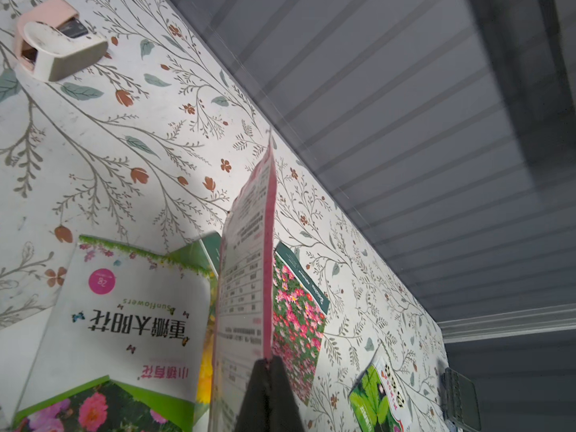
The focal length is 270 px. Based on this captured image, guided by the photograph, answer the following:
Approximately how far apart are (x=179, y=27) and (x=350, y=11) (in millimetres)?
217

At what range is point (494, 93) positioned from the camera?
39.6 centimetres

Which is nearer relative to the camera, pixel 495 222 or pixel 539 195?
pixel 539 195

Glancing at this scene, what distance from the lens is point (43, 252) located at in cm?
15.0

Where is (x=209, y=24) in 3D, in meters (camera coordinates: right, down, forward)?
(-0.114, -0.257, 0.380)

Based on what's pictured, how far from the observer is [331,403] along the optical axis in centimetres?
30.7

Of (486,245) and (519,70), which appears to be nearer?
(519,70)

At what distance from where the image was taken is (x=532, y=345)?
67.6cm

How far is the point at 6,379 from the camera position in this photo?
12.1cm

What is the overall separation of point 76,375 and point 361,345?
36.0 cm

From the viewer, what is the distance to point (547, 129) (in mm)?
422

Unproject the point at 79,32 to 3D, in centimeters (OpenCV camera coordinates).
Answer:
(-16.2, -13.3, 19.5)

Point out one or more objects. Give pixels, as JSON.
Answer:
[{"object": "chrysanthemum seed packet", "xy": [246, 271]}]

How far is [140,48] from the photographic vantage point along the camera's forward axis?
0.891 feet

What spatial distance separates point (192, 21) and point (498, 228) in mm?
631

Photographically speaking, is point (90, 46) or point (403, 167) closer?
point (90, 46)

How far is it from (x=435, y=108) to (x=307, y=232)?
9.99 inches

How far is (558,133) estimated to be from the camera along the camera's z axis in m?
0.42
